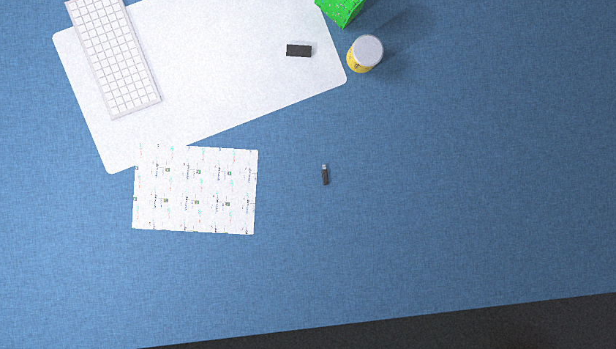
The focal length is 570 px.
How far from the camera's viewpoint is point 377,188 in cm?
143.5

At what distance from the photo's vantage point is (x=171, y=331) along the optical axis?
1.414m

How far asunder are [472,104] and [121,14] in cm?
88.9

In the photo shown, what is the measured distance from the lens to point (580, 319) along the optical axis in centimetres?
241.4

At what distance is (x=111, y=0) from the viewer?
1.366 metres

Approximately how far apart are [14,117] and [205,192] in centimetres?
49.0

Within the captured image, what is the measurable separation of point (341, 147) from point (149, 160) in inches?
18.63

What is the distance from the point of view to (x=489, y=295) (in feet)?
4.789

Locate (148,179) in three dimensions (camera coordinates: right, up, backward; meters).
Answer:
(-0.390, -0.013, -1.399)

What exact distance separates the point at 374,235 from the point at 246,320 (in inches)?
15.06

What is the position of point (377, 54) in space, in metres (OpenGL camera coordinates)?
(0.159, 0.276, -1.315)

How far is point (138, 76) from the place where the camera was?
137.4cm

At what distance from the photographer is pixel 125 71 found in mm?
1372

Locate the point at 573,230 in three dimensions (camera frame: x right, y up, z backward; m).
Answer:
(0.683, -0.144, -1.468)

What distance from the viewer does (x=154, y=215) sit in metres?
1.402

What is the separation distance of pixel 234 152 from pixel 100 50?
401mm

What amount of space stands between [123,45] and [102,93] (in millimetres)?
124

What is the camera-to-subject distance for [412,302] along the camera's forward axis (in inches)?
57.01
